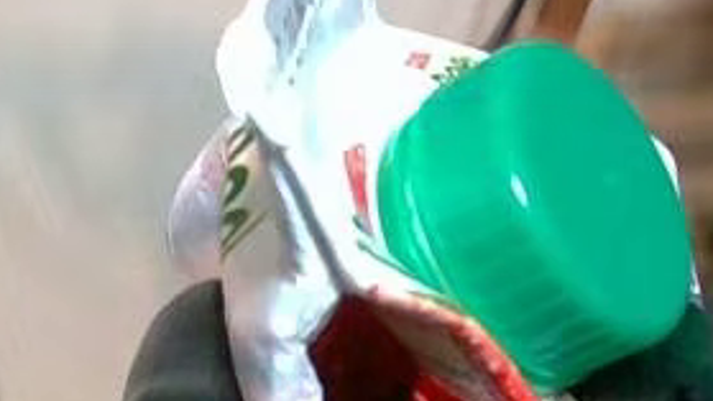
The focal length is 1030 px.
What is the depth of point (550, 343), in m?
0.075
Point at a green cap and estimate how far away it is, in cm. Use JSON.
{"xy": [530, 203], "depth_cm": 7.0}
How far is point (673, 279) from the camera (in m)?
0.077
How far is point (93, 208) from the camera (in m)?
0.573
